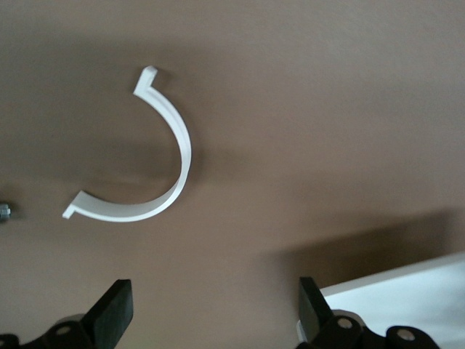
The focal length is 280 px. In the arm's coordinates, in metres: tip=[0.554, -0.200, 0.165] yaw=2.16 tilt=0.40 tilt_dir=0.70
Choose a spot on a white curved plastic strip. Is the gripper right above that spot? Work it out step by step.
White curved plastic strip: pixel (184, 149)
Where the gripper would land: (217, 162)
Gap right in the image ≈ -0.032 m
Gap up in the image ≈ 0.023 m
Image right, in the arm's axes = (cos(yaw), sin(yaw)) = (cos(2.16), sin(2.16)) = (-0.556, 0.831)
Image up, in the arm's axes = (-sin(yaw), cos(yaw)) = (-0.831, -0.556)
Move = gap right × image right + gap up × image up = -0.032 × (-0.556, 0.831) + 0.023 × (-0.831, -0.556) = (-0.001, -0.039) m
Goal = tip + move = (0.554, -0.200) + (-0.001, -0.039) = (0.553, -0.239) m
Length of the move = √((-0.001)² + (-0.039)²) = 0.039 m
Lined up (within 0.02 m)? 0.039 ≥ 0.02, so no
